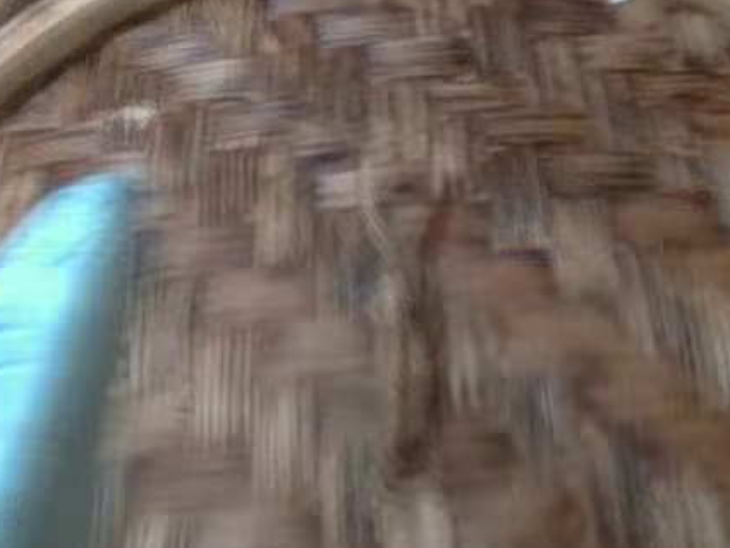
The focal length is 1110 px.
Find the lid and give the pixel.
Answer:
(459, 328)

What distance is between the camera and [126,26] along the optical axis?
11.73 inches

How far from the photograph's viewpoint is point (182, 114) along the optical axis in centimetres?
28.0

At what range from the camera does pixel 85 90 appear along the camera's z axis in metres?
0.29

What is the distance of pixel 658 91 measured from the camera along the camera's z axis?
0.27 meters
